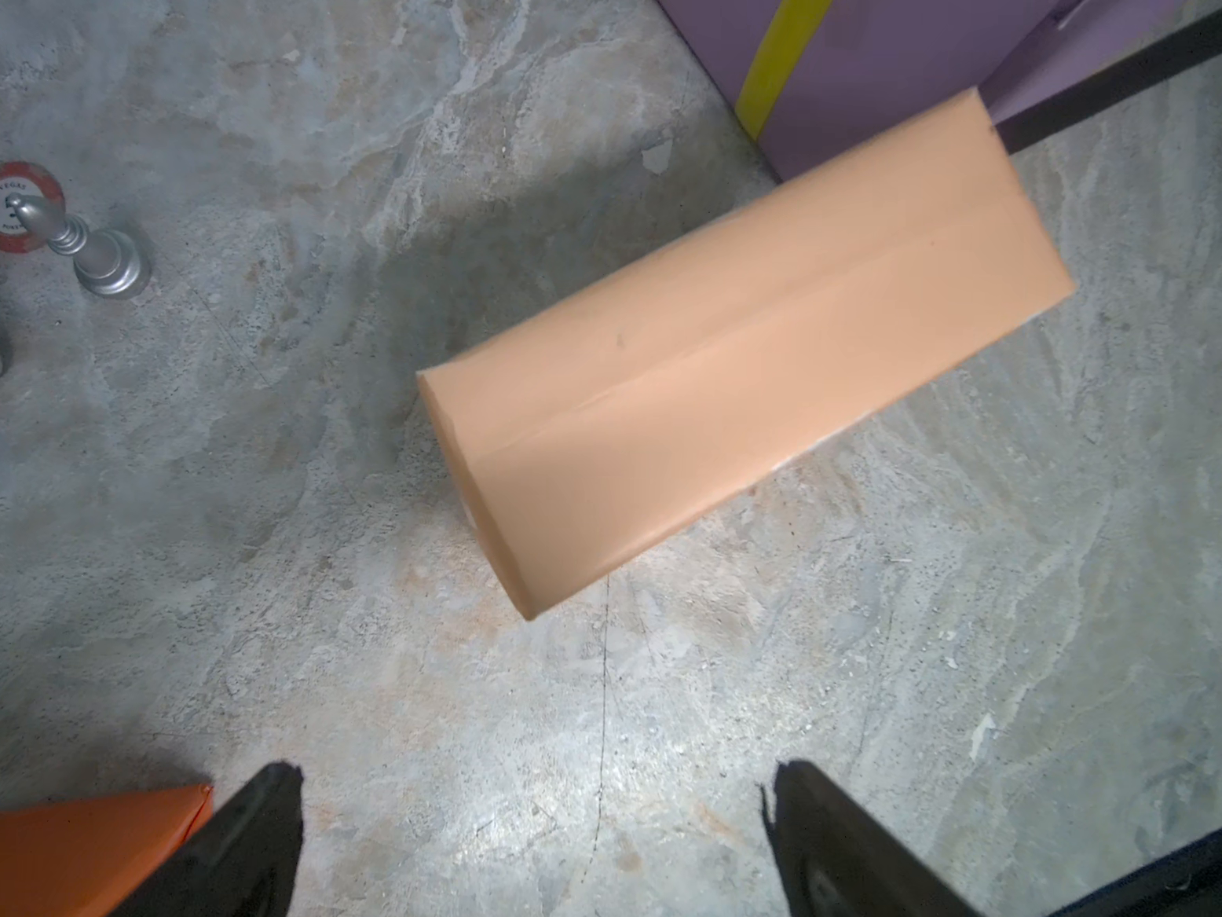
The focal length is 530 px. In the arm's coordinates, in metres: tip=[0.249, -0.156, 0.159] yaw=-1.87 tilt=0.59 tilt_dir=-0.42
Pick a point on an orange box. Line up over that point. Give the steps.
Orange box: pixel (20, 875)
Spot straight below the gripper: (510, 639)
Offset right in the picture ≈ -0.160 m
Offset up in the picture ≈ -0.058 m
Picture right, in the arm's axes = (cos(yaw), sin(yaw)) = (cos(-1.87), sin(-1.87)) = (-0.295, -0.956)
Picture up, in the arm's axes = (-sin(yaw), cos(yaw)) = (0.956, -0.295)
Move = offset right * picture right + offset up * picture up = -0.160 * (-0.295, -0.956) + (-0.058) * (0.956, -0.295) = (-0.008, 0.170) m
New position = tip + move = (0.249, -0.156) + (-0.008, 0.170) = (0.241, 0.014) m
Length of the move = sqrt((-0.008)^2 + 0.170^2) = 0.170 m
Lined up before moving (within 0.02 m)? 0.170 >= 0.02, so no
